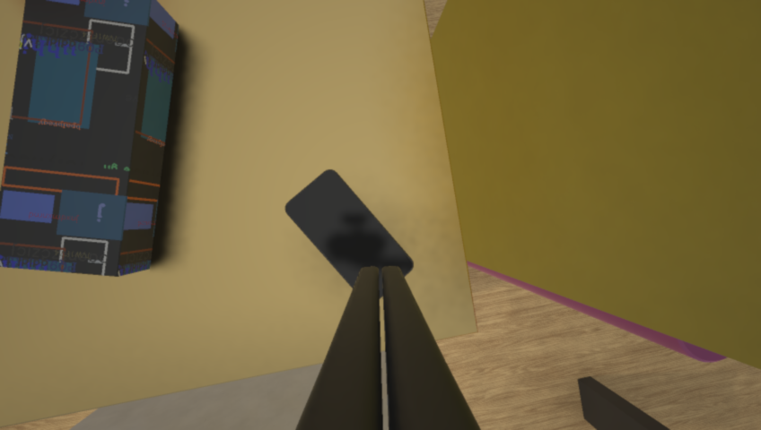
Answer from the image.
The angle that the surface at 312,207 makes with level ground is 0°.
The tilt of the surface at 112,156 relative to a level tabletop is 0°.
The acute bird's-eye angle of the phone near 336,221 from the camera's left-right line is 49°.
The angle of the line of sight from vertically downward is 5°.
